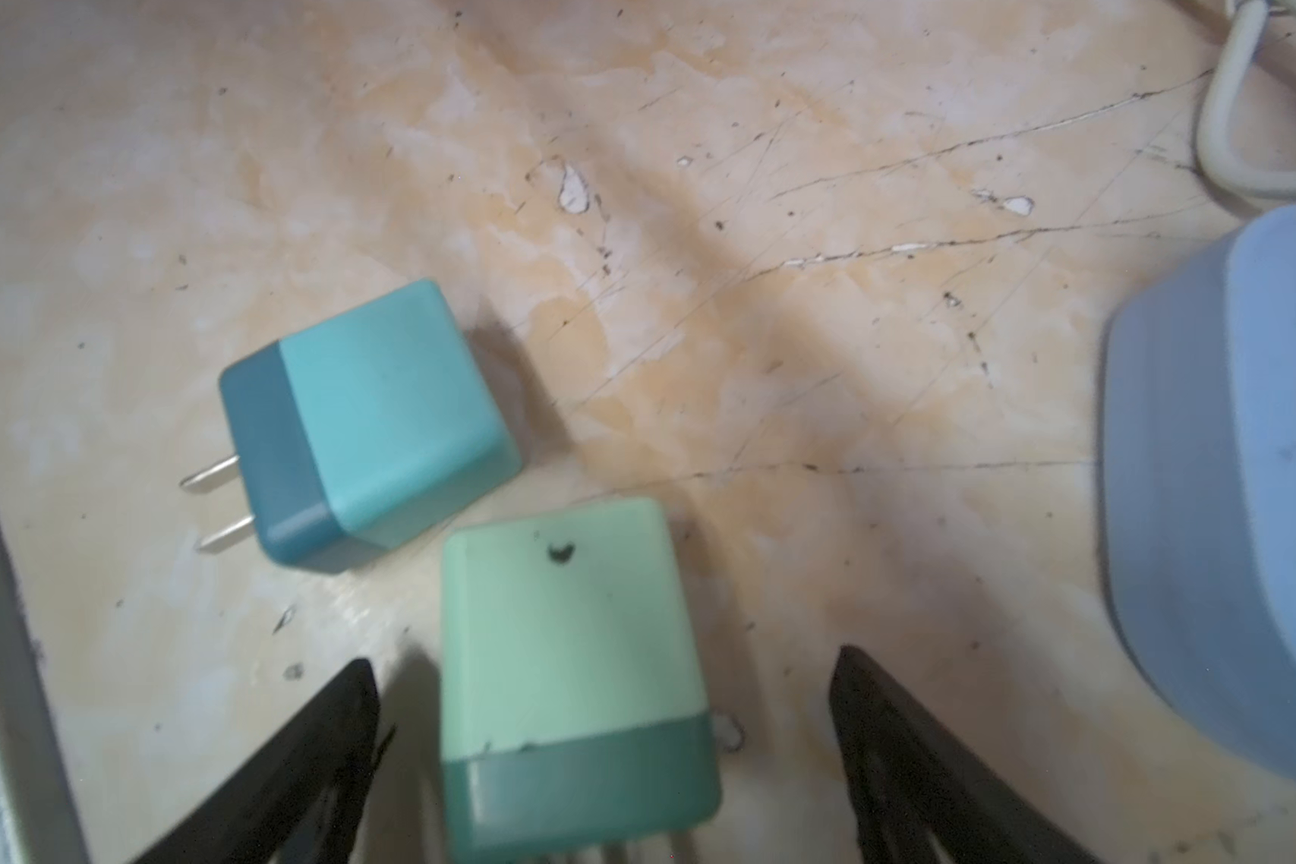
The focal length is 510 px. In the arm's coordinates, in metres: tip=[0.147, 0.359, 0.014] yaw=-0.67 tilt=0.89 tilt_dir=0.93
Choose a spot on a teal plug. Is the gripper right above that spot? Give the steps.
Teal plug: pixel (373, 426)
Spot straight below the gripper: (596, 691)
Error right in the picture ≈ -0.039 m
Error up in the picture ≈ 0.040 m
Picture right, in the arm's axes = (cos(yaw), sin(yaw)) = (cos(-0.67), sin(-0.67)) = (0.784, -0.621)
Picture up, in the arm's axes = (-sin(yaw), cos(yaw)) = (0.621, 0.784)
Move = error right × picture right + error up × picture up = -0.039 × (0.784, -0.621) + 0.040 × (0.621, 0.784) = (-0.006, 0.056) m
Goal = tip + move = (0.147, 0.359) + (-0.006, 0.056) = (0.141, 0.415) m
Distance to move = √((-0.006)² + 0.056²) = 0.056 m
Lined up (within 0.02 m)? 0.056 ≥ 0.02, so no
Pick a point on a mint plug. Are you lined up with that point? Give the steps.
Mint plug: pixel (570, 646)
Spot straight below the gripper: (596, 691)
Error right in the picture ≈ -0.003 m
Error up in the picture ≈ 0.007 m
Picture right, in the arm's axes = (cos(yaw), sin(yaw)) = (cos(-0.67), sin(-0.67)) = (0.784, -0.621)
Picture up, in the arm's axes = (-sin(yaw), cos(yaw)) = (0.621, 0.784)
Move = error right × picture right + error up × picture up = -0.003 × (0.784, -0.621) + 0.007 × (0.621, 0.784) = (0.002, 0.007) m
Goal = tip + move = (0.147, 0.359) + (0.002, 0.007) = (0.149, 0.366) m
Distance to move = √(0.002² + 0.007²) = 0.007 m
Lined up (within 0.02 m)? 0.007 < 0.02, so yes
